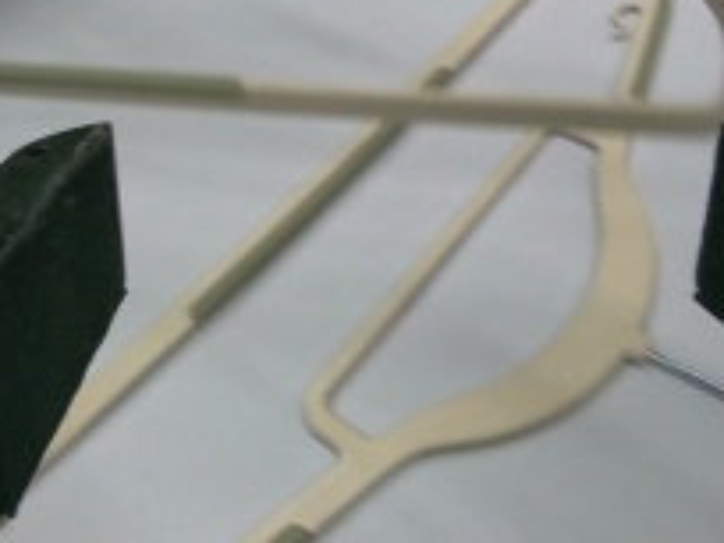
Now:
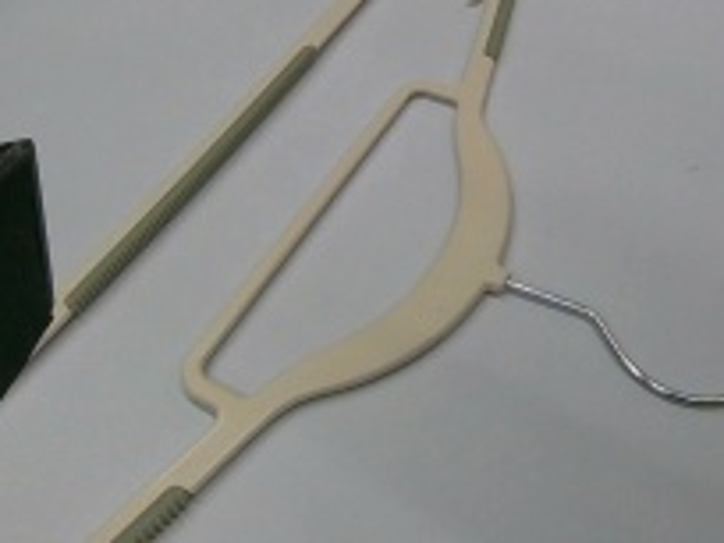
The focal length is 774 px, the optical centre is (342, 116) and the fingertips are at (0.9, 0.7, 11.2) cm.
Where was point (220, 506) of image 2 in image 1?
out of view
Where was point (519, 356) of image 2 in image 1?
[658, 434]
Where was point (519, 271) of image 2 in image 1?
[662, 342]
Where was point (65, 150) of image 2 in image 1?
[188, 146]
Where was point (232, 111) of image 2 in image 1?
[361, 128]
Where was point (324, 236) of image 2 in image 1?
[455, 275]
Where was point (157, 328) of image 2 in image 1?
[280, 351]
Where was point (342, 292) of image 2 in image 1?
[472, 340]
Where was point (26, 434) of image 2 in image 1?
[148, 442]
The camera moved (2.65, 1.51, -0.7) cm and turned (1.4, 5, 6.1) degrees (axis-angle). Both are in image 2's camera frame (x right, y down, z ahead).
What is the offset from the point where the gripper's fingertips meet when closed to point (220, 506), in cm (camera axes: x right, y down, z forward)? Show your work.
Same point in image 1: out of view, so can't triangulate
Depth ~ 20.2 cm
Right of the camera = (x - centre x) * depth / focal length = (220 - 342) * 20.2 / 774 = -3.2 cm
Down from the camera = (y - centre y) * depth / focal length = (506 - 116) * 20.2 / 774 = 10.2 cm
Offset = (right, down, depth) - fingertips = (-3.2, 10.2, 20.2) - (0.9, 0.7, 11.2) = (-4.1, 9.5, 9.0) cm
Between the fingers? no
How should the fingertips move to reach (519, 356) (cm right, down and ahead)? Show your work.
Same point in image 1: (658, 434)
Lens distortion: small
Without the rotation = (658, 434) rotated by (-1.4, -5, -6.1) degrees = (616, 414)
Shift in x = 616 - 519 = 97 px
Pixels from centre = 616 - 342 = 274 px
Depth = (focal length * move right - pixels from centre * move ahead) / shift = (774 * 2.65 - 274 * (-0.7)) / 97 = (2051.1 - (-191.8)) / 97 = 2242.9 / 97 = 23.1 cm
Right of the camera = (x - centre x) * depth / focal length = (519 - 342) * 23.1 / 774 = 5.3 cm
Down from the camera = (y - centre y) * depth / focal length = (356 - 116) * 23.1 / 774 = 7.2 cm
Offset = (right, down, depth) - fingertips = (5.3, 7.2, 23.1) - (0.9, 0.7, 11.2) = (4.4, 6.5, 11.9) cm
Between the fingers? no
